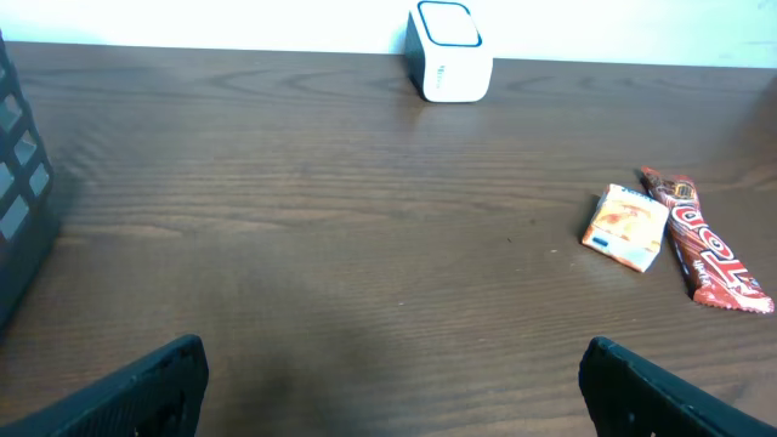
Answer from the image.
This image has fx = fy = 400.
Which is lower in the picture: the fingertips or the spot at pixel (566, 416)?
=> the spot at pixel (566, 416)
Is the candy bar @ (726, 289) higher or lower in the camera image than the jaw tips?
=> higher
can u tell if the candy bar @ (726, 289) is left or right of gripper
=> right
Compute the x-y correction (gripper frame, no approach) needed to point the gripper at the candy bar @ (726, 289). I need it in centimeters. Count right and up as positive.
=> 26.2, -11.0
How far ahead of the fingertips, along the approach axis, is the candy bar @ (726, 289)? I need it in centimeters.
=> 17.9
